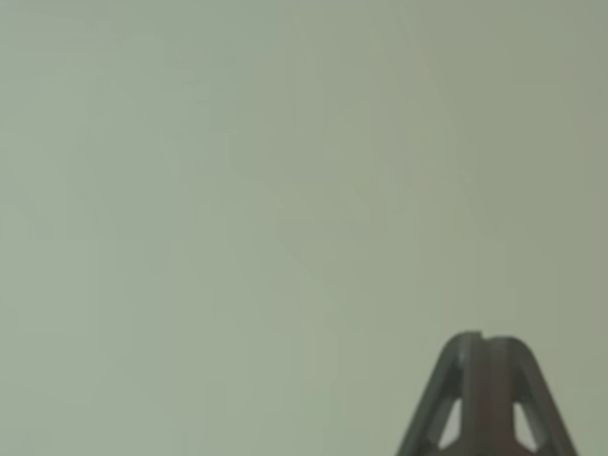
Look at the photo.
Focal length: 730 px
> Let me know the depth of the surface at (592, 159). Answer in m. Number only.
0.79
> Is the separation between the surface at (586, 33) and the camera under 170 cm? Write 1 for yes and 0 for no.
1
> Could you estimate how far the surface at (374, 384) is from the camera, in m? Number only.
0.93
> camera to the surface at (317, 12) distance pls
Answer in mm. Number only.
778
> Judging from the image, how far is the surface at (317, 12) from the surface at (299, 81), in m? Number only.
0.07
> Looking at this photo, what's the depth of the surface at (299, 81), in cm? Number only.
81
